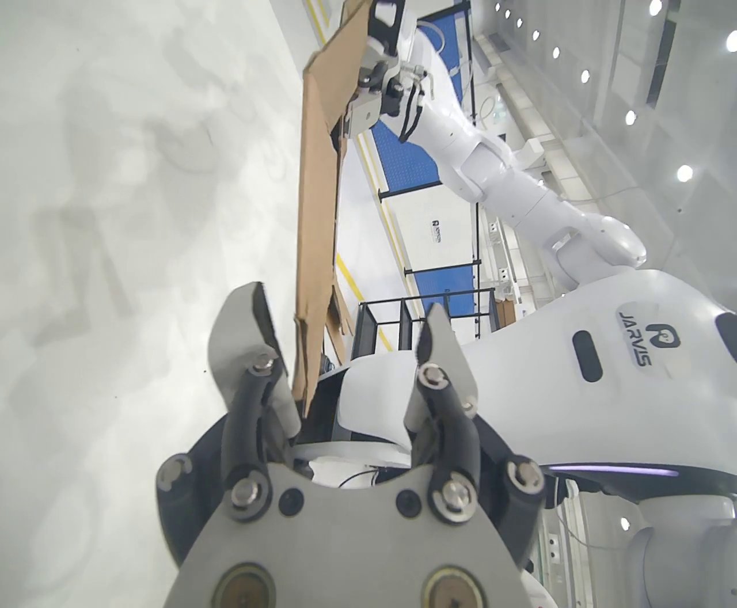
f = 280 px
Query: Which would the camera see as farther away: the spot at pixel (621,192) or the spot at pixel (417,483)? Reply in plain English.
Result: Probably the spot at pixel (621,192).
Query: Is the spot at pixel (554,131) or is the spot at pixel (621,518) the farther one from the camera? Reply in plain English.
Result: The spot at pixel (554,131) is the farther one.
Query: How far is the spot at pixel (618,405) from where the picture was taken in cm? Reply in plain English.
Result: 28.8 centimeters or so.
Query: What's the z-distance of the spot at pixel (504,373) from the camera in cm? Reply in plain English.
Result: Roughly 41.3 centimeters from the viewpoint.
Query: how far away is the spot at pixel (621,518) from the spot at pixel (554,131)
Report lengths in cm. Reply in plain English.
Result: About 629.7 centimeters apart.
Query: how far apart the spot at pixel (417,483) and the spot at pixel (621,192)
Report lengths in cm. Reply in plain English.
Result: Around 568.1 centimeters, point to point.
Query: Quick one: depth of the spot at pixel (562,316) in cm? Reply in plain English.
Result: Roughly 38.5 centimeters from the viewpoint.
